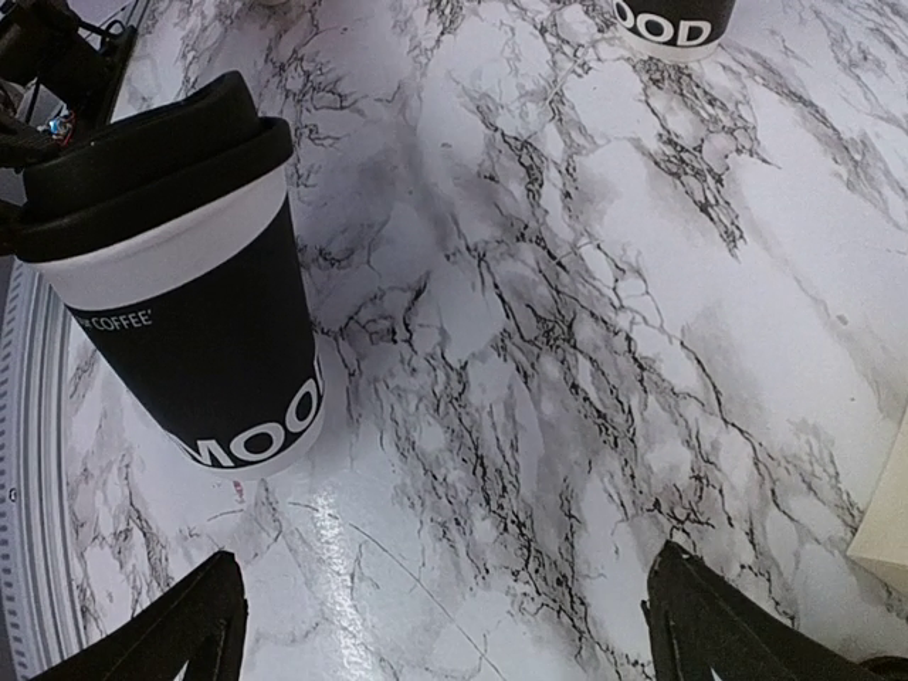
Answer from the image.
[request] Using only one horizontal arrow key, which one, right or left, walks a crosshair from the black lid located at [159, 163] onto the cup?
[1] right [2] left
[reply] 1
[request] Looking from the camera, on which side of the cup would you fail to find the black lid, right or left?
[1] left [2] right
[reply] 2
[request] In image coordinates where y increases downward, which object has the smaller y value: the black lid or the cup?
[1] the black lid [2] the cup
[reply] 2
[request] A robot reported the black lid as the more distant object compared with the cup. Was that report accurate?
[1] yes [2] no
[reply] 2
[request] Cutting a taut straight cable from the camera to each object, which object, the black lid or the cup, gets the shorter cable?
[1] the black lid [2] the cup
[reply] 1
